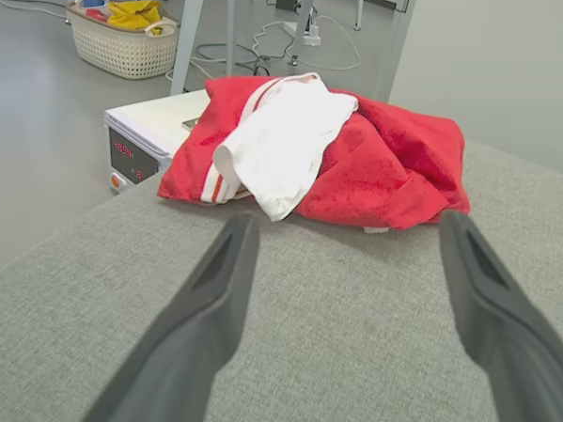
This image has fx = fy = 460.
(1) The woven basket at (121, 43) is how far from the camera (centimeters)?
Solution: Along the camera's viewing axis, the woven basket at (121, 43) is 130.1 cm out.
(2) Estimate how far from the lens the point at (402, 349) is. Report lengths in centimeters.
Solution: The point at (402, 349) is at a depth of 25.1 cm.
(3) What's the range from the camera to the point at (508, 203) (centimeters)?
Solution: The camera is separated from the point at (508, 203) by 37.8 cm.
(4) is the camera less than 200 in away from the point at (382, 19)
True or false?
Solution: True
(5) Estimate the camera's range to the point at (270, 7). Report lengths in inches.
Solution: From the viewpoint of this photo, the point at (270, 7) is 93.7 in away.
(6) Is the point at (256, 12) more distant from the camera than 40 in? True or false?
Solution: True
